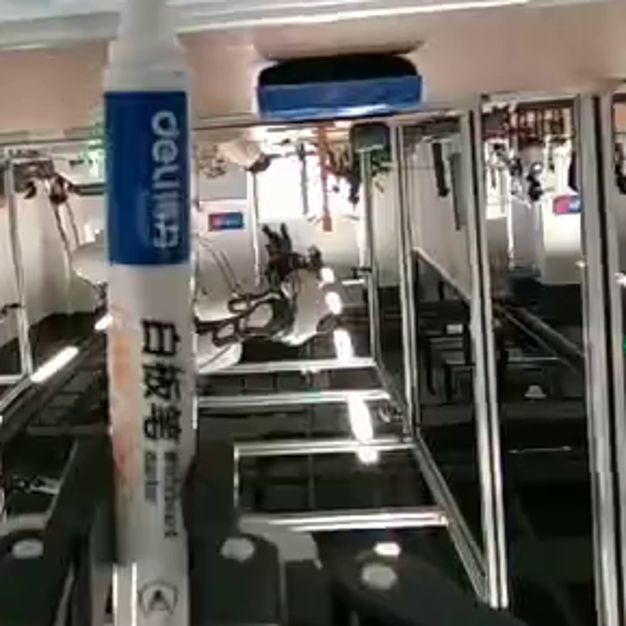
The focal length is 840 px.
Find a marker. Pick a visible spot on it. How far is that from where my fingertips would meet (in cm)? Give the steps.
Where the fingertips would meet: at (158, 479), depth ≈ 15.6 cm
Marker: at (148, 74), depth ≈ 12.8 cm
Ahead = object depth − fingertip depth = 12.8 − 15.6 = -2.8 cm
Right of the fingertips ≈ 0.0 cm
Down from the fingertips ≈ -7.1 cm
Distance = √(ahead² + right² + down²) = √((-2.8)² + 0.0² + (-7.1)²) = 7.6 cm
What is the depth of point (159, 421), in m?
0.135
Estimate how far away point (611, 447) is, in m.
1.227
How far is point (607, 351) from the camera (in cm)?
123.6
